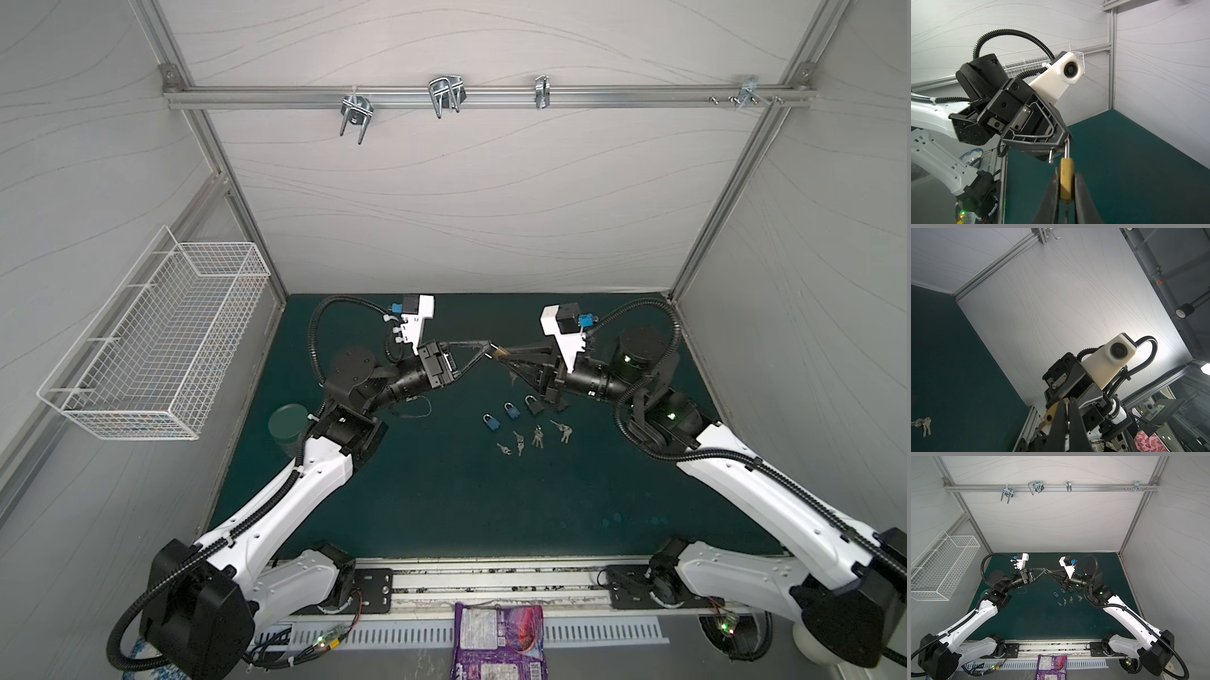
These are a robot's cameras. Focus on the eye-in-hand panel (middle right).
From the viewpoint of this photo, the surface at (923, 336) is 44.3 centimetres away.
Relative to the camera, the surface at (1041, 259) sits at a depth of 68.9 centimetres.
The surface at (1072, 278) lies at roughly 68.9 centimetres from the camera.
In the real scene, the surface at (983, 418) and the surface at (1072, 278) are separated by 71.3 centimetres, point to point.
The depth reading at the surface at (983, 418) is 47.3 centimetres.
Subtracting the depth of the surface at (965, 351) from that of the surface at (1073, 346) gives 16.5 centimetres.
